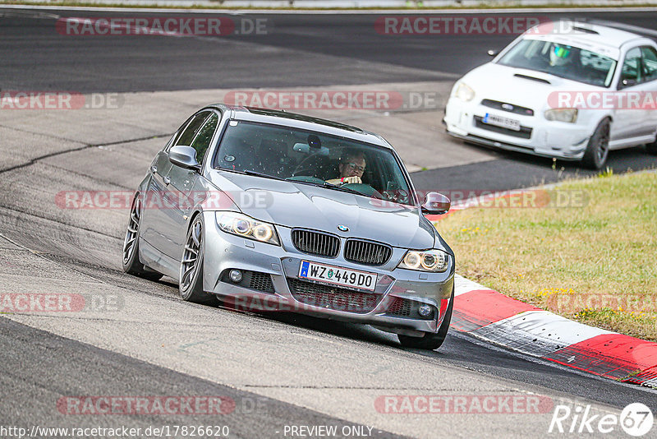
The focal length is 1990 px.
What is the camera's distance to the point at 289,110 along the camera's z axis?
116 ft

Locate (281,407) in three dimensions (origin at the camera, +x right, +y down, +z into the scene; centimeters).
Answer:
(-24, 95, 1007)

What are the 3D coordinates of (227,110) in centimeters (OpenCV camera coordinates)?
(-88, -95, 1734)

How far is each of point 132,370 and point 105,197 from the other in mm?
13477

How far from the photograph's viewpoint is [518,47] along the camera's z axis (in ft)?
119

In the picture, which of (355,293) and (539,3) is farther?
(539,3)

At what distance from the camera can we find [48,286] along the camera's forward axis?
13.3 metres

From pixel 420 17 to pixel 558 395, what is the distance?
56.3 metres

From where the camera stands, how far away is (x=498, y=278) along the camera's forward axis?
20.3 m

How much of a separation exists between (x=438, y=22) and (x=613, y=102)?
3384 cm

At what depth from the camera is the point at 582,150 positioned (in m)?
32.8

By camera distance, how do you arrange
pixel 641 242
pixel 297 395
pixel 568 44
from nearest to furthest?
1. pixel 297 395
2. pixel 641 242
3. pixel 568 44

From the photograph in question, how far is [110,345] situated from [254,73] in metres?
30.7

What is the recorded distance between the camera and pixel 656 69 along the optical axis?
36781mm

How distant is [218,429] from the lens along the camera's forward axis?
9.32m

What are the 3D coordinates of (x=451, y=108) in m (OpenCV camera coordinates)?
(2.10, -1.89, 34.19)

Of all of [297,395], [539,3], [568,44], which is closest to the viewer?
[297,395]

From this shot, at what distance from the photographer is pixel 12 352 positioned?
1058cm

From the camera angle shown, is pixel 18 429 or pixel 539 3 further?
pixel 539 3

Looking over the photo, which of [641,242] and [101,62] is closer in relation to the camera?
[641,242]

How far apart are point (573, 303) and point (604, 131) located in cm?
1526

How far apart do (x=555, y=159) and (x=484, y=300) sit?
569 inches

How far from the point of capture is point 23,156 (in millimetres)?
25016
